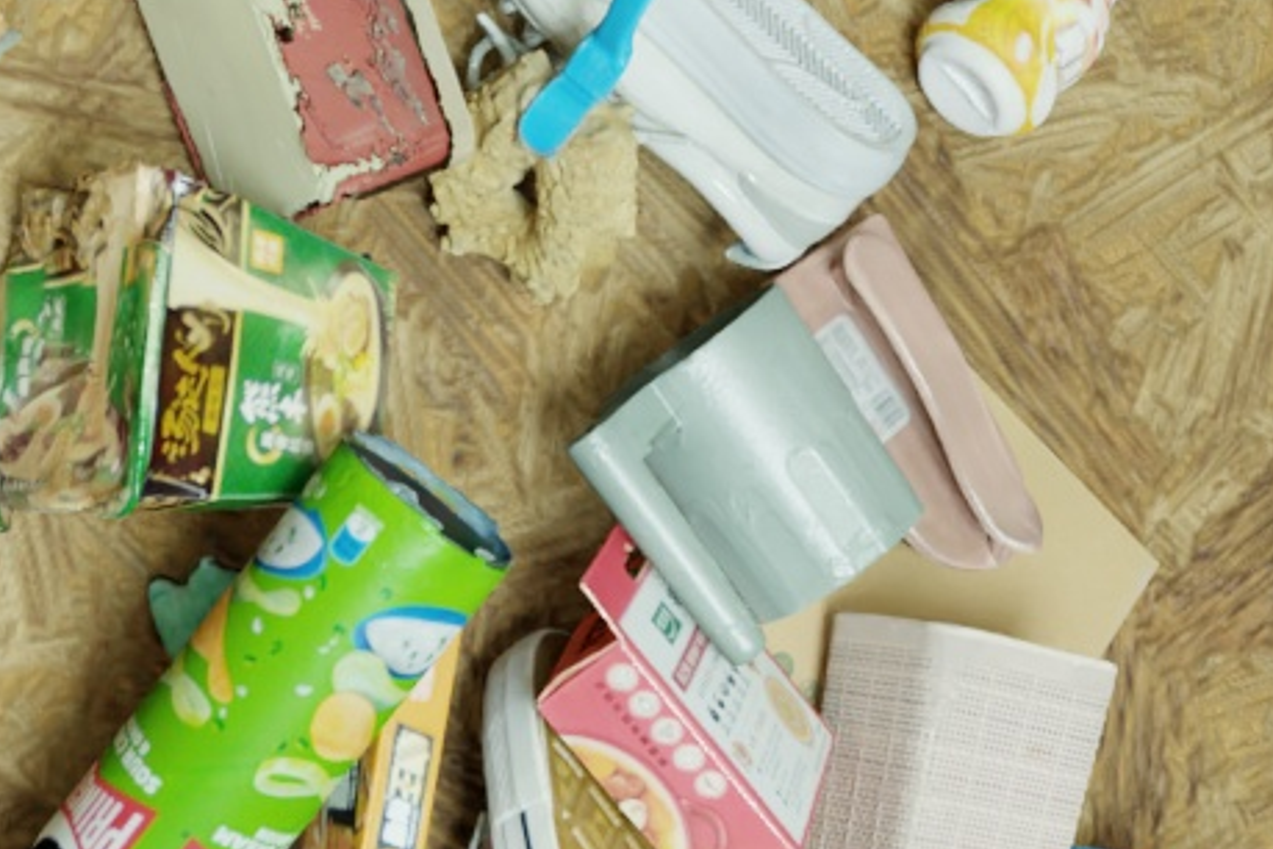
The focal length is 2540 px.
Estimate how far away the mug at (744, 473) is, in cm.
94.4
